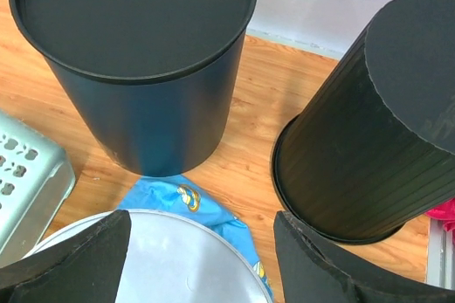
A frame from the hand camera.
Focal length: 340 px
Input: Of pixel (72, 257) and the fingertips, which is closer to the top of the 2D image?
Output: The fingertips.
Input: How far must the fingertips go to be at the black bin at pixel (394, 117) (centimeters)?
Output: About 21.0 centimeters.
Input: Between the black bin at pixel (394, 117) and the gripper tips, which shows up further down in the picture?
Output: The gripper tips.
